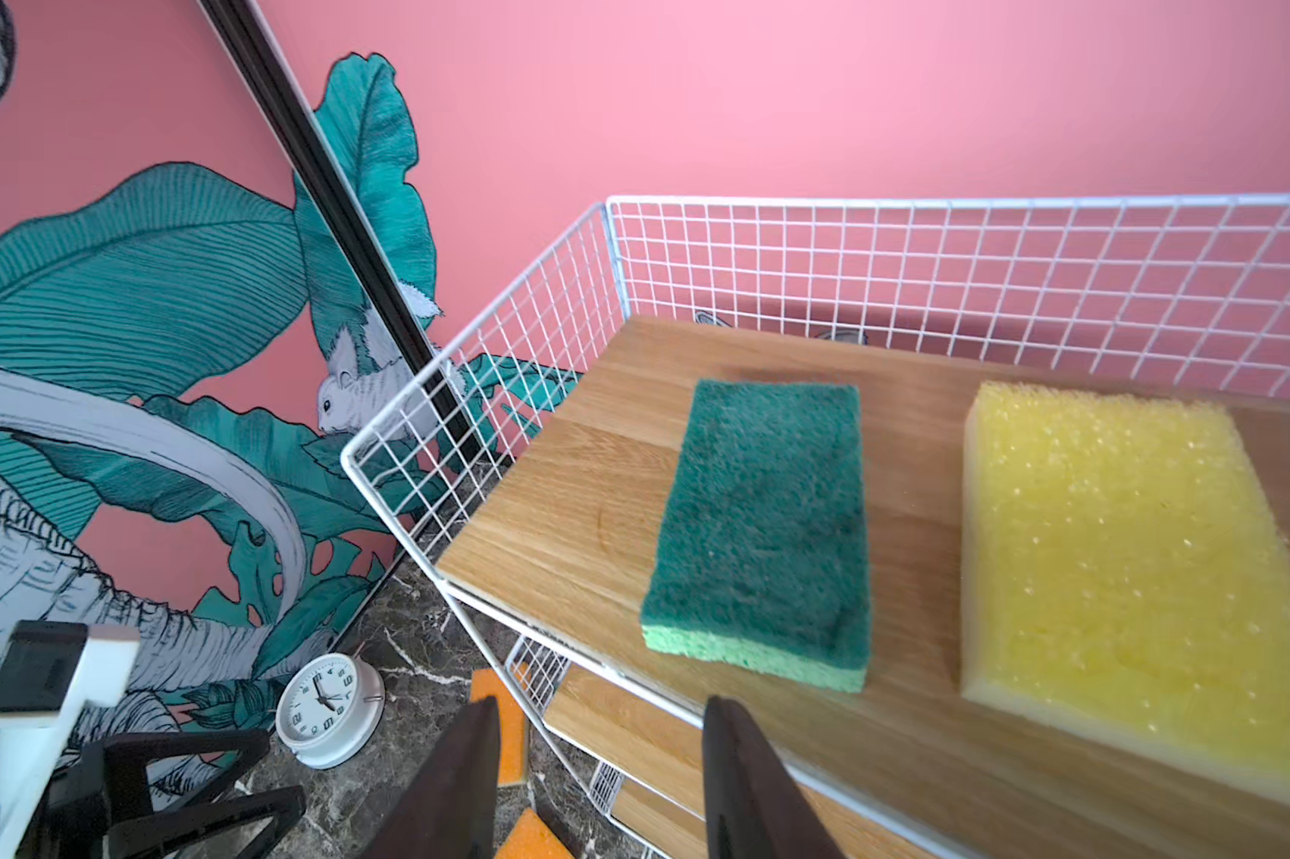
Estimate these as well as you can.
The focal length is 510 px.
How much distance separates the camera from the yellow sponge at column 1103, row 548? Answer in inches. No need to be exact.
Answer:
6 inches
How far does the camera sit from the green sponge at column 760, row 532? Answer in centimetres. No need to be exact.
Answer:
18 centimetres
